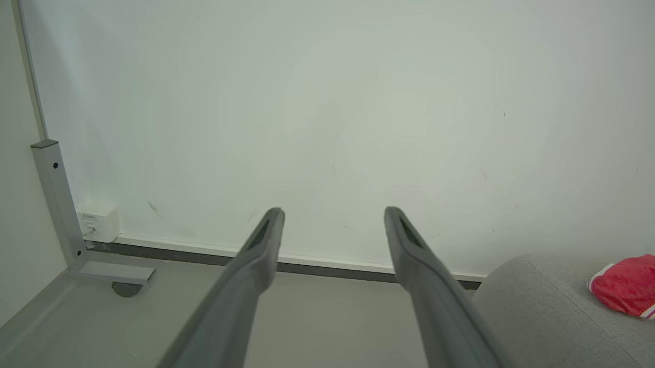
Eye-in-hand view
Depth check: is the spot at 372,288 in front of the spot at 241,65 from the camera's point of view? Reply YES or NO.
NO
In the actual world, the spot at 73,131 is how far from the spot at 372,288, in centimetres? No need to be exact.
~94 cm
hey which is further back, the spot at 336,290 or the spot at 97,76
the spot at 336,290
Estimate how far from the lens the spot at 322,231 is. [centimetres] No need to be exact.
~76 cm
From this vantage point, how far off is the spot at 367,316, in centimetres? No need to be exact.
~72 cm
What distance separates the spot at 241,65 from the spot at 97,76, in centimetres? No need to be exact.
~33 cm
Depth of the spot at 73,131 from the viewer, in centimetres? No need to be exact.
~58 cm
